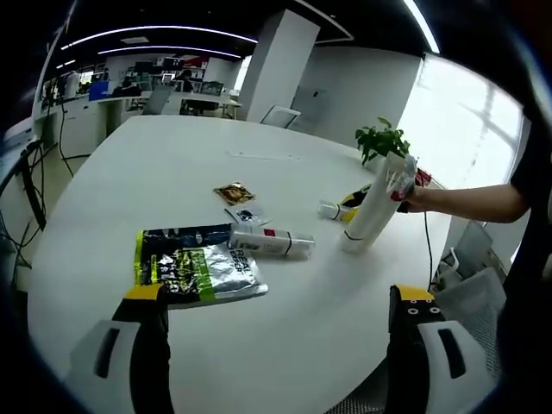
how far away is the small dark sachet @ (246,214) from the camera in this shot
(1) 23.8 inches
(2) 12.3 inches
(3) 45.8 inches
2
Estimate depth: the red label @ (269,233).
(1) 97.3 inches
(2) 45.2 inches
(3) 9.8 inches
(4) 21.0 inches
3
Has the potted plant @ (382,139) got more than 80 inches of space between it and the camera?
(1) No
(2) Yes
1
